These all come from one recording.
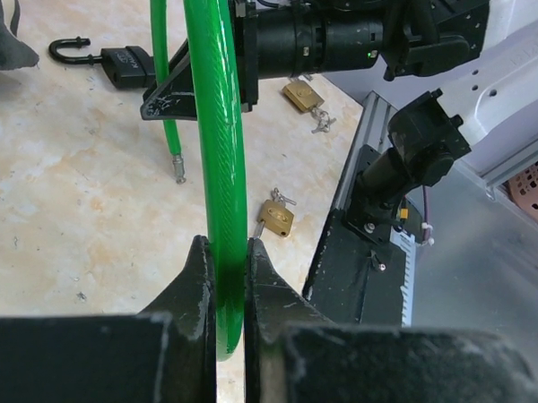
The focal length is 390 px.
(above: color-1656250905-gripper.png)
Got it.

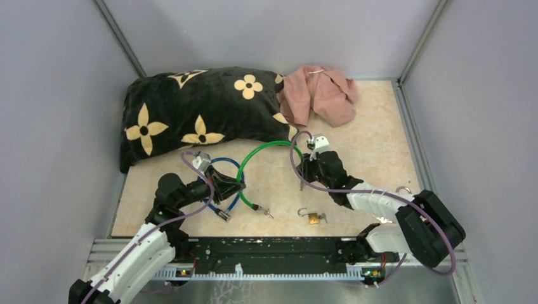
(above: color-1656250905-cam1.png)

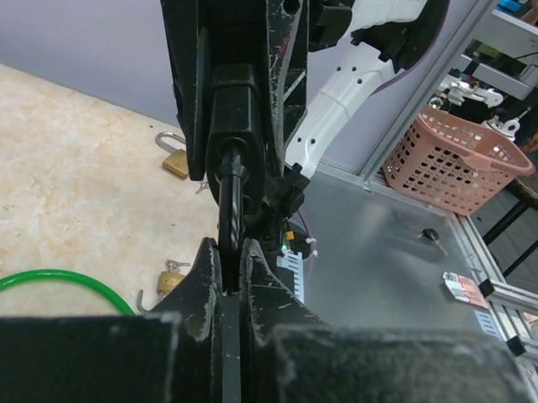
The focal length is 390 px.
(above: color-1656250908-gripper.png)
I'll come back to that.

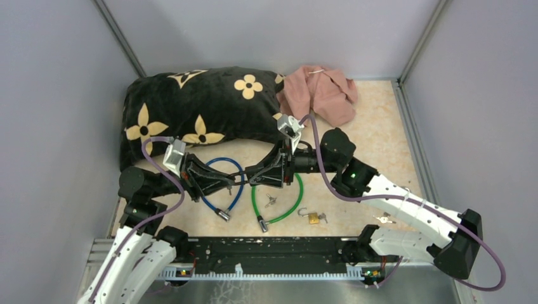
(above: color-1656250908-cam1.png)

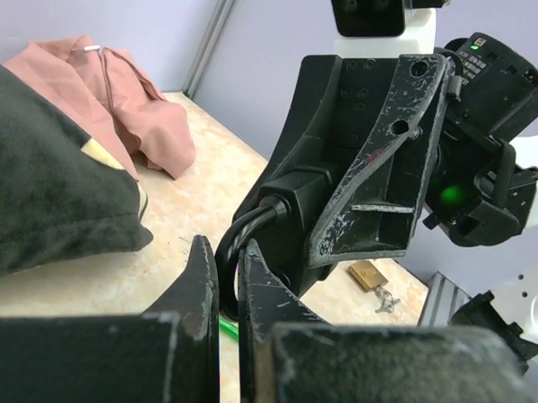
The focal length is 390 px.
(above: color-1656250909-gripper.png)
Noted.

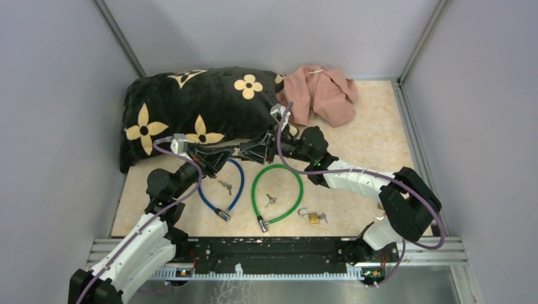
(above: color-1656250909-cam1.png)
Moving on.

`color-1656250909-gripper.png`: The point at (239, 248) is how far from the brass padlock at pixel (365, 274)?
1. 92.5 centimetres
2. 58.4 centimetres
2
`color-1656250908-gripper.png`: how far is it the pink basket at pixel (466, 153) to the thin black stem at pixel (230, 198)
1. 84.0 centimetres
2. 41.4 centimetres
1
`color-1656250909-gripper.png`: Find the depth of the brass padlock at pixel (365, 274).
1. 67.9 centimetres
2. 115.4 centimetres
1
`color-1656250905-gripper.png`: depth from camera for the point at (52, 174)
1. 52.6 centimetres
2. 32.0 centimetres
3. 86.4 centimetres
2
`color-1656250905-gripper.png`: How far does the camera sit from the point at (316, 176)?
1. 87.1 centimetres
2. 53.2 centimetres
2
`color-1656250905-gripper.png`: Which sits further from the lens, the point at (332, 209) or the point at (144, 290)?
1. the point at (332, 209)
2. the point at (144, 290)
1
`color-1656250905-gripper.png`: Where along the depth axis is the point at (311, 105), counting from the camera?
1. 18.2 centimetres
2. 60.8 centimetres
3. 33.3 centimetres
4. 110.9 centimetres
2
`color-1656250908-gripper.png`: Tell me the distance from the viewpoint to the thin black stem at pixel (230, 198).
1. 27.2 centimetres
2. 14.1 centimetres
2
